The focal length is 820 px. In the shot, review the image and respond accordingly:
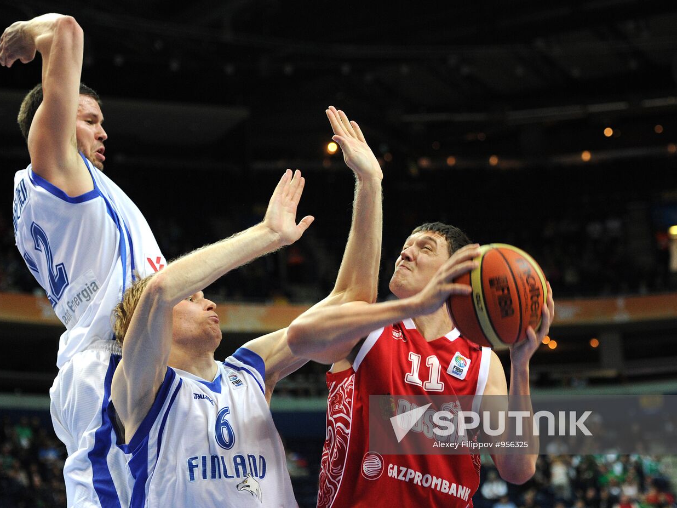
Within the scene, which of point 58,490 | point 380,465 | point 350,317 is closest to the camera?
point 350,317

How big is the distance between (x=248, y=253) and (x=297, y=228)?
11.2 inches

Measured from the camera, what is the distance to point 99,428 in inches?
142

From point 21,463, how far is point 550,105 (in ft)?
61.9

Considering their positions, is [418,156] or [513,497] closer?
[513,497]

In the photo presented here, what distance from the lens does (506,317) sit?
3037 millimetres

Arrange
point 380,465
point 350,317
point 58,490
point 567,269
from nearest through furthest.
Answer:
point 350,317 < point 380,465 < point 58,490 < point 567,269

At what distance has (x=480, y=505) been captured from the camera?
18425mm

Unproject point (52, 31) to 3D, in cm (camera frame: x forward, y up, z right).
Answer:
(382, 104, -133)

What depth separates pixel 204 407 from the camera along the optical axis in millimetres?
3614

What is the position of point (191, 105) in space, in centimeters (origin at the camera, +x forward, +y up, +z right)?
(2464, 447, -443)

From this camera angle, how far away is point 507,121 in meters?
27.1

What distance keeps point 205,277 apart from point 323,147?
26161 millimetres

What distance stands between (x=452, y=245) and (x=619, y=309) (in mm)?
23928

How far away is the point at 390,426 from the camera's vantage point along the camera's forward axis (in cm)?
358

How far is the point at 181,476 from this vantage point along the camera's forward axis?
347cm

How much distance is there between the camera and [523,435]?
3466mm

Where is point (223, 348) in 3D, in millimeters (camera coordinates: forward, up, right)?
(24154, -2781, -3387)

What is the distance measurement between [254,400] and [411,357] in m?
0.75

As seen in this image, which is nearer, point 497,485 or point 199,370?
point 199,370

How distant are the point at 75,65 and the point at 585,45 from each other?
22917 millimetres

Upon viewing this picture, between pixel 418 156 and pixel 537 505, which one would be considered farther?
pixel 418 156

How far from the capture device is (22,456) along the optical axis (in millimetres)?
17887
